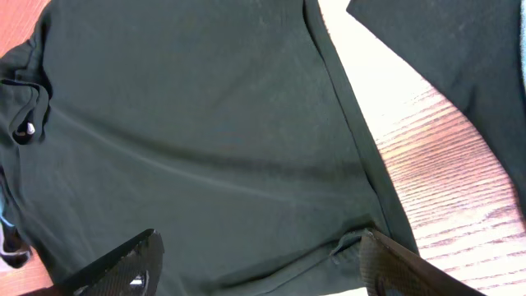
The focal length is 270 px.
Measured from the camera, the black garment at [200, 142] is 28.1 cm away.
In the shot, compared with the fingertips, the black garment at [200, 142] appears higher.
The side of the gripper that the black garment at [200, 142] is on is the left.
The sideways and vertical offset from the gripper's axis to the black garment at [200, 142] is 6.5 cm left and 4.1 cm down.
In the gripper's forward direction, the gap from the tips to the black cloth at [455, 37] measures 11.0 cm.
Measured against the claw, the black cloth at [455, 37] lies right.
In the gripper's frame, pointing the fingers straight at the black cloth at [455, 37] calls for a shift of 12.3 cm right and 6.5 cm up.
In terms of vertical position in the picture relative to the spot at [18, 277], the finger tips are further up.
